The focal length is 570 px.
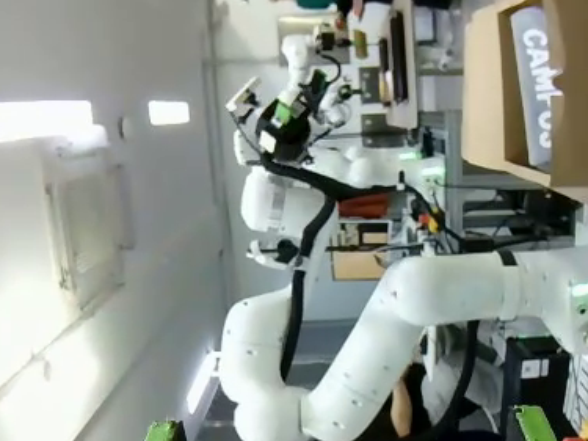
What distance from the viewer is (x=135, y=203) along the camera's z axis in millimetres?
3658

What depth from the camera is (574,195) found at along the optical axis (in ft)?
2.29

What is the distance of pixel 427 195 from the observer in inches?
94.45

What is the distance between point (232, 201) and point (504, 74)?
4.91 meters

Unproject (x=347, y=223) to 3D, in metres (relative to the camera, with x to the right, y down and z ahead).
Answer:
(0.308, 0.016, 3.309)

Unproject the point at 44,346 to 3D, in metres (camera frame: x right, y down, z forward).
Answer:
(-1.150, 0.553, 2.420)

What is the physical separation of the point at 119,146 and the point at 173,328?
1.46 metres

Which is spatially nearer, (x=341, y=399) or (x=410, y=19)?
(x=341, y=399)

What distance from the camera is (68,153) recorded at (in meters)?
2.79

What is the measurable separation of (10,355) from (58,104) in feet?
4.22

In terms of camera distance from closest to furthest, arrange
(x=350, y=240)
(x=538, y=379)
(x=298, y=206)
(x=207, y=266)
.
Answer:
(x=298, y=206), (x=538, y=379), (x=350, y=240), (x=207, y=266)

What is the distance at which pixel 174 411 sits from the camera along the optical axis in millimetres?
3936

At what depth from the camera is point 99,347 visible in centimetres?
295.6

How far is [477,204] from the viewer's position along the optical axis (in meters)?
2.38

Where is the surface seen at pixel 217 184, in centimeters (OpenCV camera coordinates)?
(-73.7, -35.2, 547.8)

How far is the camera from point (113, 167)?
3.34 m

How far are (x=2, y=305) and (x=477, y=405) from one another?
2284mm

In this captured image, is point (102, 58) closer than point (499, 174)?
No

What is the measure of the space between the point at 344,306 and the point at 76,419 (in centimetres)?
349.9

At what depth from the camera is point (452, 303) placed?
853 millimetres

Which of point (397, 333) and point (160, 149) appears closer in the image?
point (397, 333)

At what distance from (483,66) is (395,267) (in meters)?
0.35

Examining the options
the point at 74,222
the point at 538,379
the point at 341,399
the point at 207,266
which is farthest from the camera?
the point at 207,266
